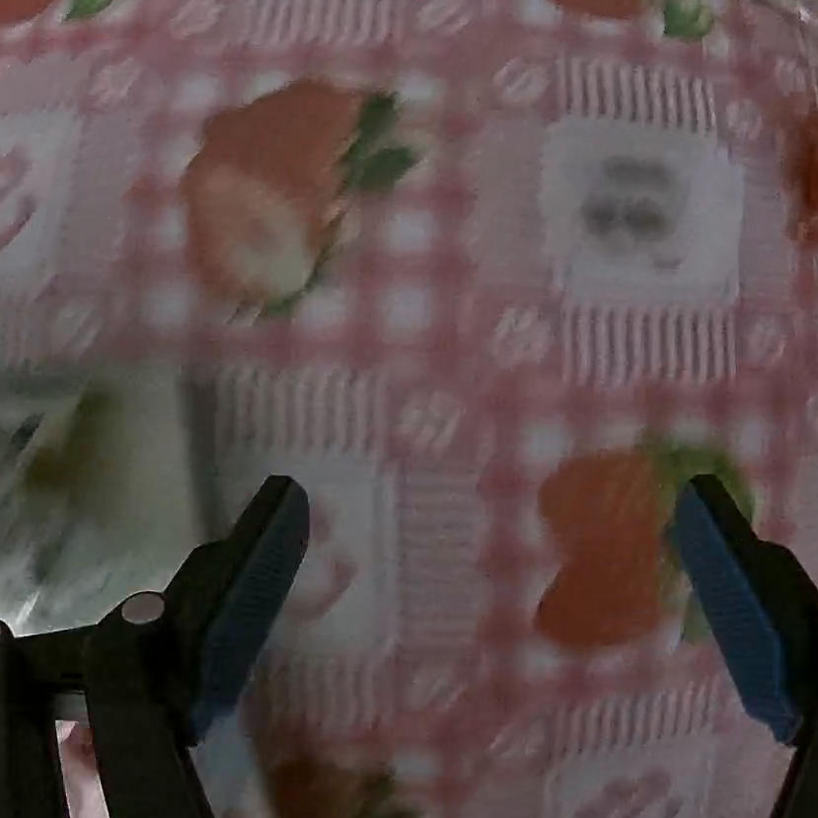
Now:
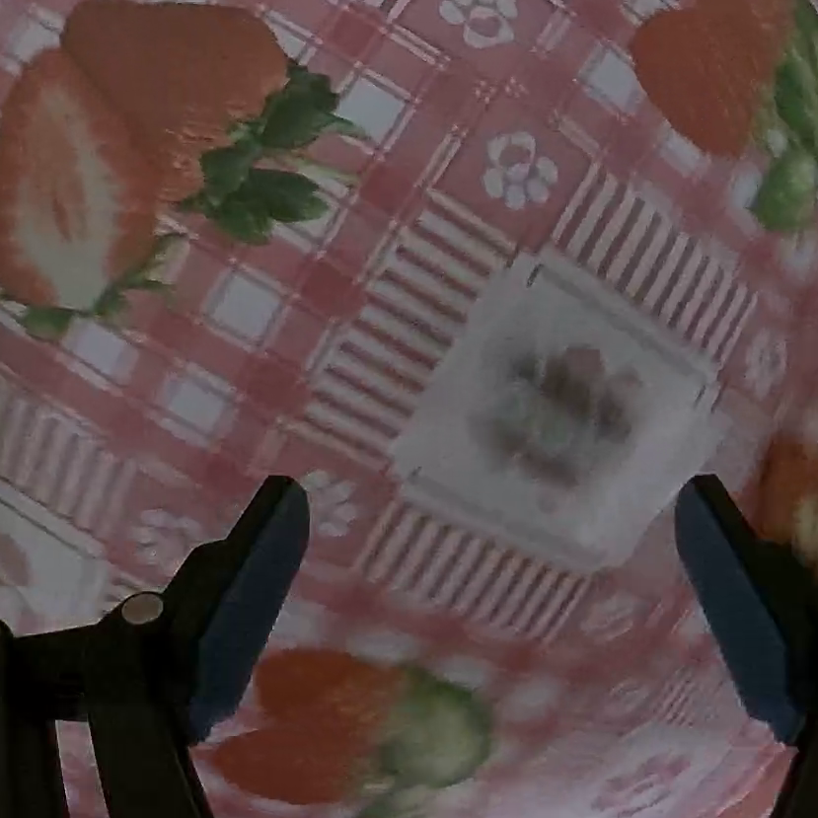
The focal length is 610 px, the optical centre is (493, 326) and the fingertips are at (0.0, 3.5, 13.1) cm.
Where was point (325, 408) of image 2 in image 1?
[488, 268]
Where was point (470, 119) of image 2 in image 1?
[477, 69]
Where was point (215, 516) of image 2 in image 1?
[455, 383]
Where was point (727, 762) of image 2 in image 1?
out of view
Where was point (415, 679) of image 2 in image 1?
[657, 454]
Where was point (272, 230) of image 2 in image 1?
[401, 180]
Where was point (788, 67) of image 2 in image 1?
out of view
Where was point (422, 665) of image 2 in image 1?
[655, 438]
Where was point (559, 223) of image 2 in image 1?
[561, 97]
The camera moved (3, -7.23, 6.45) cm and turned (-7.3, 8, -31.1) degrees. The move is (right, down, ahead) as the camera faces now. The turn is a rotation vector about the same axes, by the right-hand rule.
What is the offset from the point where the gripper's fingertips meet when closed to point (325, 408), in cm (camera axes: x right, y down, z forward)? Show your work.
In image 1: (488, 268)
Lens distortion: small
Corrected for the turn = (488, 268) rotated by (7.3, -8, 31.1) degrees = (458, 174)
Parallax in y = 174 − 408 = -234 px
Pixels from centre = 174 − 326 = -152 px
Depth = (focal length × move down − pixels from centre × move ahead) / parallax = (610 × (-7.23) − (-152) × 6.45) / (-234) = (-4410.3 − (-980.4)) / (-234) = -3429.9 / (-234) = 14.7 cm
Right of the camera ≈ -4.2 cm
Down from the camera ≈ 2.0 cm
From the fingertips = (right, down, depth) − fingertips = (-4.2, 2.0, 14.7) − (0.0, 3.5, 13.1) = (-4.2, -1.5, 1.6) cm
Would the fingertips close on that exact spot? no
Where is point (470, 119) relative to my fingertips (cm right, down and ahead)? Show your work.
In image 1: (477, 69)
Lens distortion: too large to triangulate
Estimated depth ≈ 14.6 cm
Right of the camera ≈ -0.6 cm
Down from the camera ≈ -5.2 cm
From the fingertips = (right, down, depth) − fingertips = (-0.6, -5.2, 14.6) − (0.0, 3.5, 13.1) = (-0.6, -8.7, 1.5) cm
Would the fingertips close on that exact spot? no
